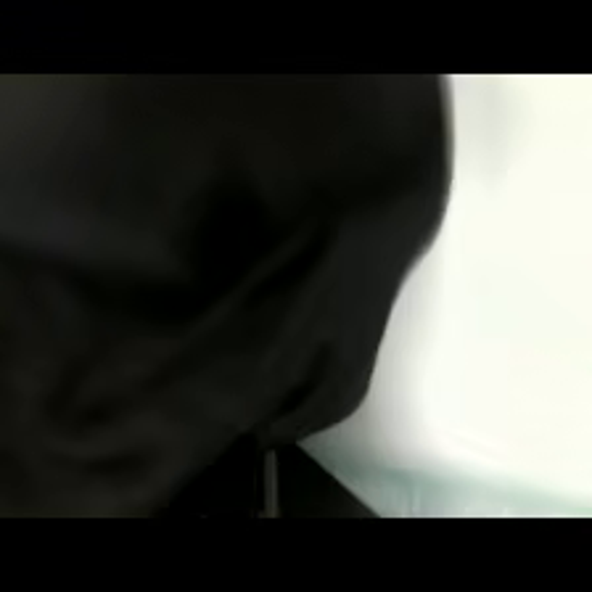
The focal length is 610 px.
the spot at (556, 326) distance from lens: 9 inches
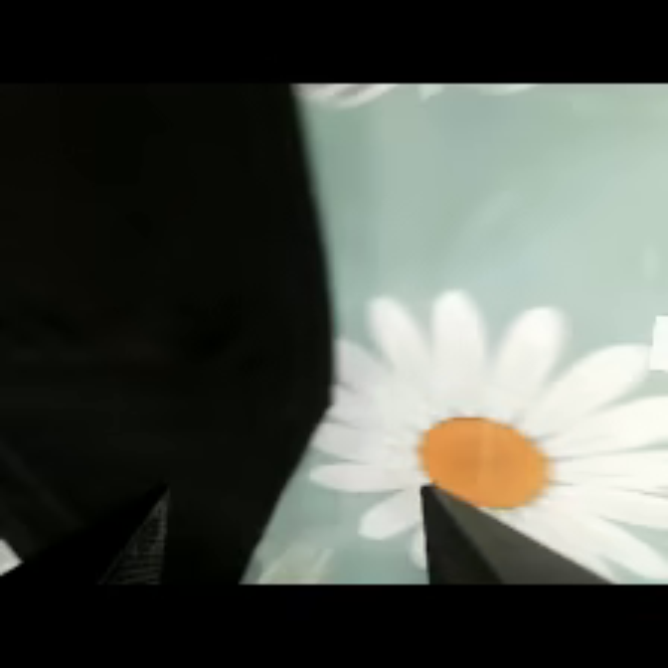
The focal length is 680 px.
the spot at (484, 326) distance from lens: 8 inches
